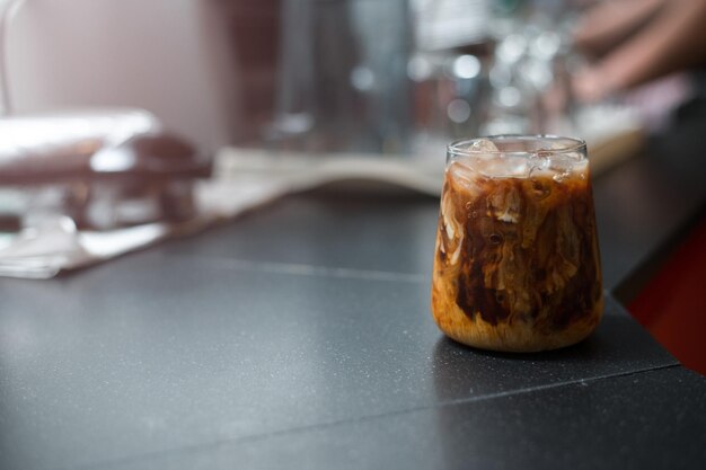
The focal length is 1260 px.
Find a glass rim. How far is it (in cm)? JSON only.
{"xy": [548, 138], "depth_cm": 60.8}
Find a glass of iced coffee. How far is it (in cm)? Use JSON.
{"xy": [517, 244], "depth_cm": 56.4}
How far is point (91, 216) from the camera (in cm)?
88.0
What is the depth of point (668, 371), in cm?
55.6
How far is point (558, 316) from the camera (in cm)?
56.7
